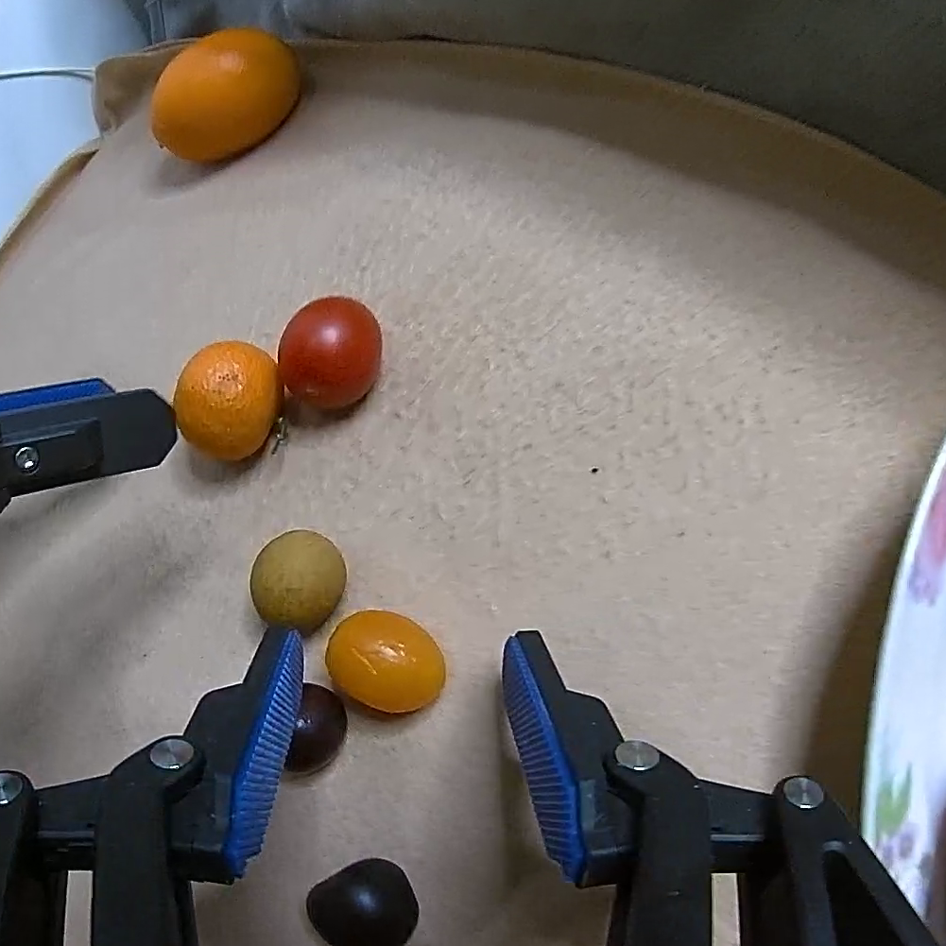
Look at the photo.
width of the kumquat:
0.029 meters
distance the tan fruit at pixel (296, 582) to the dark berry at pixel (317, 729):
0.036 meters
